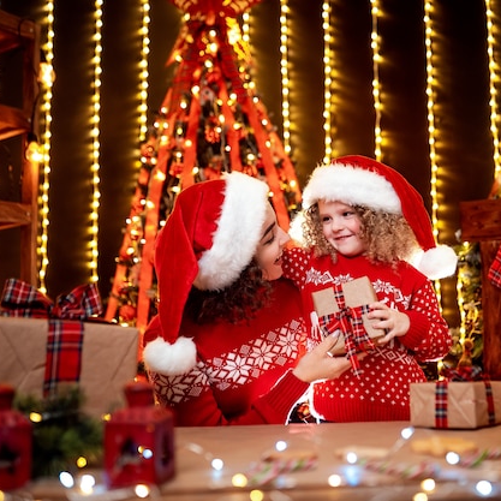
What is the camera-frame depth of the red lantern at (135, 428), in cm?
89.1
